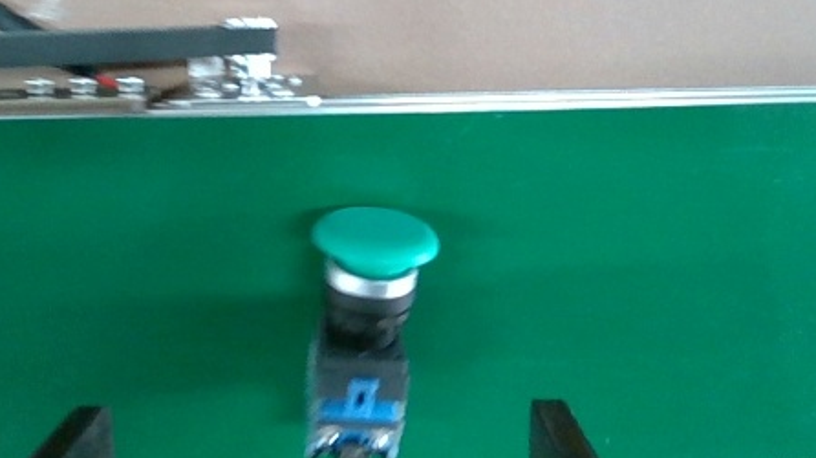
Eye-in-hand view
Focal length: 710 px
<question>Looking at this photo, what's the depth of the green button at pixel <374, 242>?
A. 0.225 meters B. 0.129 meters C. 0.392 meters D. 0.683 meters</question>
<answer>A</answer>
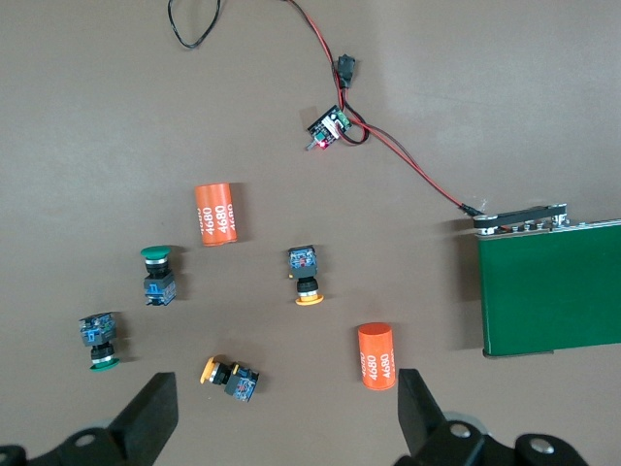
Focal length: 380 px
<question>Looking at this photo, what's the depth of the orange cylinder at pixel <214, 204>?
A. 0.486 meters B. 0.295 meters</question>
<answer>A</answer>
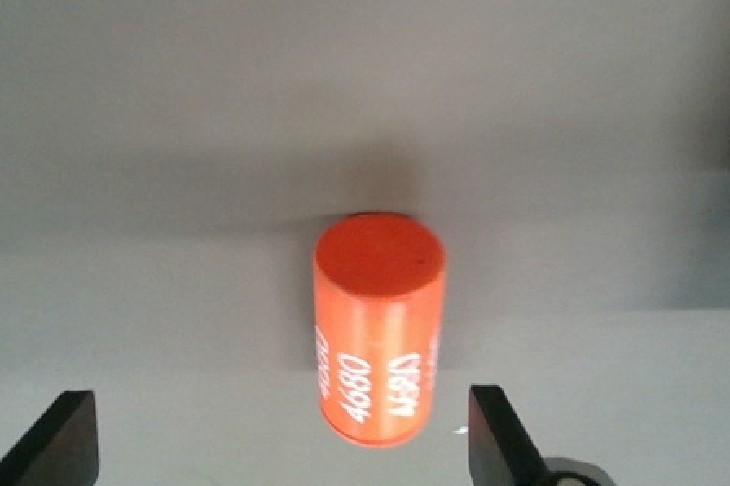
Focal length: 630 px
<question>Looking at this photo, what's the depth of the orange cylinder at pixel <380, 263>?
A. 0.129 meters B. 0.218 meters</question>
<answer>B</answer>
